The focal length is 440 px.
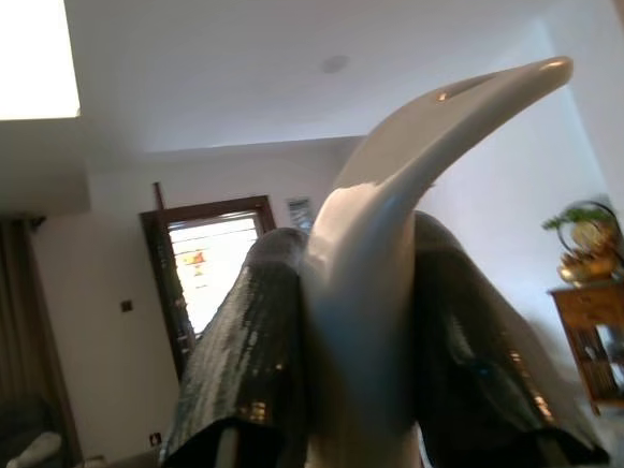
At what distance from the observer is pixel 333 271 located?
0.214ft

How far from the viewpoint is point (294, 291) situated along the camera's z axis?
69 mm

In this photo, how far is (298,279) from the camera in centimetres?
7.1

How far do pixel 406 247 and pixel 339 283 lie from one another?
0.011m

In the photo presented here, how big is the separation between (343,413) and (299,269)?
0.078 feet

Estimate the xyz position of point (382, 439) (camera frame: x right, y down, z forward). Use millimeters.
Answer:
(11, 33, 69)

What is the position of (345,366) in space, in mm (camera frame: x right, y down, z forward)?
(5, 20, 66)

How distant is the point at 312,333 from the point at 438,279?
21mm

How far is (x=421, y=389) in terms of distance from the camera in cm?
6.3

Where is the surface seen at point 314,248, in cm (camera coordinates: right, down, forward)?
(0.1, 0.2, 7.0)

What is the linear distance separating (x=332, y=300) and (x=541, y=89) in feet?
0.142

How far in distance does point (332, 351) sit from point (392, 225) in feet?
0.070

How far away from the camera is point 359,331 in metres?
0.065

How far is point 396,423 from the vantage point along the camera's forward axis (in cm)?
6.9

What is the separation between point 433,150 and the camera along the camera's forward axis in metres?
0.060

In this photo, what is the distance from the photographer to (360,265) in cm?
6.3

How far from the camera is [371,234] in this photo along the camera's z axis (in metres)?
0.062
